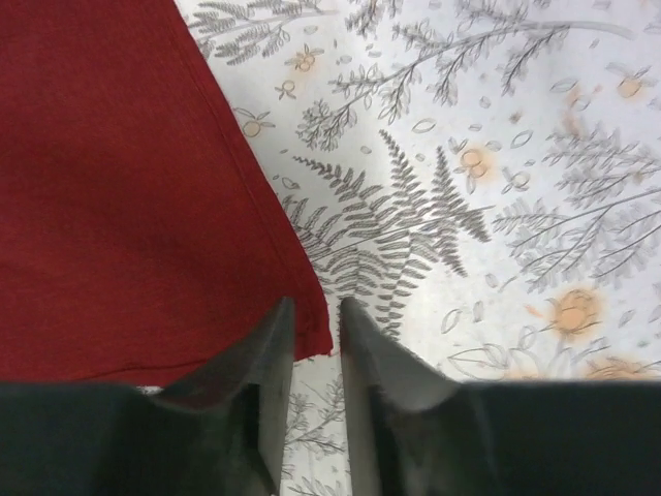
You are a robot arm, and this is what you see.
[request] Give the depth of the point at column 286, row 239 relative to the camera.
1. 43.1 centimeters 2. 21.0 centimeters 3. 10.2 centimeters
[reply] 2
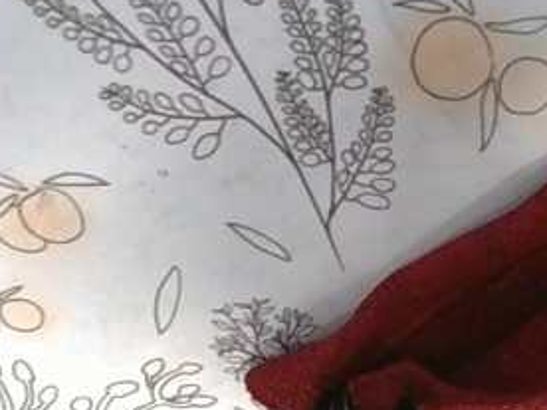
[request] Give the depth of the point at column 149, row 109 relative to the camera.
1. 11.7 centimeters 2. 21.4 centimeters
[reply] 1
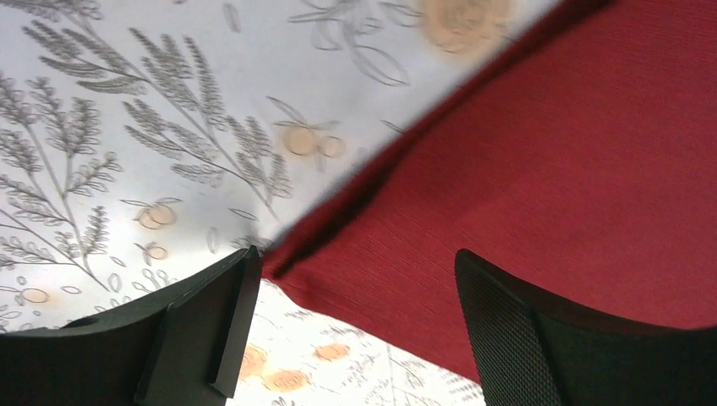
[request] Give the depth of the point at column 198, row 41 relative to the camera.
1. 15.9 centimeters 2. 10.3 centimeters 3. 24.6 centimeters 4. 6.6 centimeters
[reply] 2
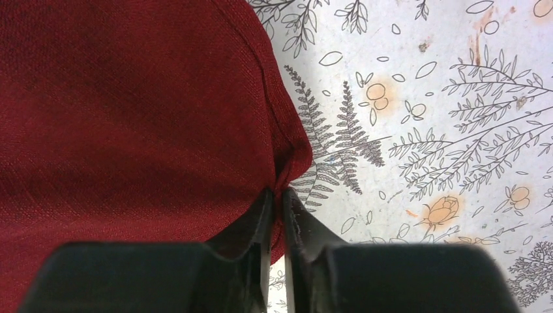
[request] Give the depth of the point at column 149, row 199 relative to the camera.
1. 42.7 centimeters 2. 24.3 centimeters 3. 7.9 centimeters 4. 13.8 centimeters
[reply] 4
